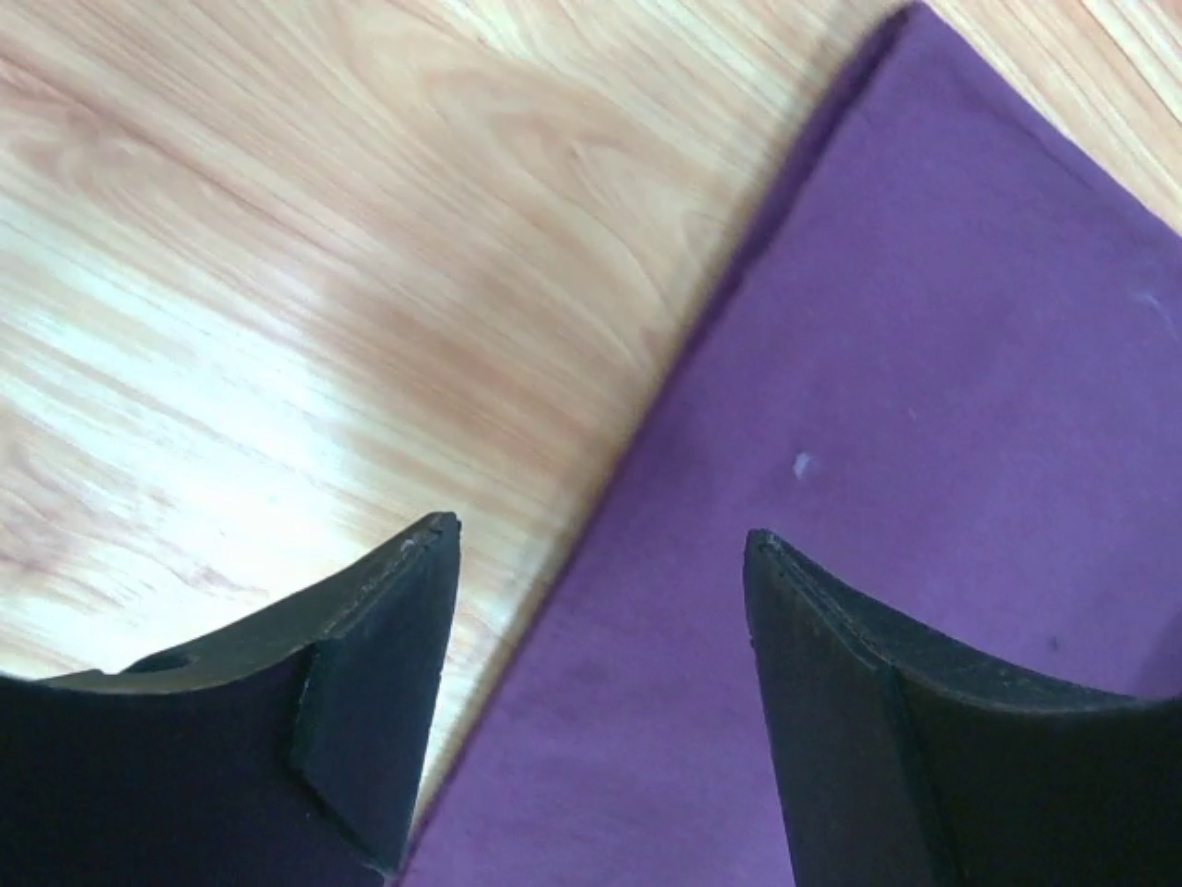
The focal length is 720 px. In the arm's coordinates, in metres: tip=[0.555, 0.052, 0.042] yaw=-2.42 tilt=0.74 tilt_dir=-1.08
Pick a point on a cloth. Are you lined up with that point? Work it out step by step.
Cloth: pixel (924, 370)
Where the gripper would land if it went straight down: (581, 514)
Error right in the image ≈ 0.085 m
Error up in the image ≈ 0.036 m
Image right, in the arm's axes = (cos(yaw), sin(yaw)) = (cos(-2.42), sin(-2.42)) = (-0.751, -0.661)
Image up, in the arm's axes = (-sin(yaw), cos(yaw)) = (0.661, -0.751)
Move = error right × image right + error up × image up = 0.085 × (-0.751, -0.661) + 0.036 × (0.661, -0.751) = (-0.040, -0.083) m
New position = tip + move = (0.555, 0.052) + (-0.040, -0.083) = (0.515, -0.031) m
Distance to move = √((-0.040)² + (-0.083)²) = 0.092 m
Lined up (within 0.02 m)? 0.092 ≥ 0.02, so no
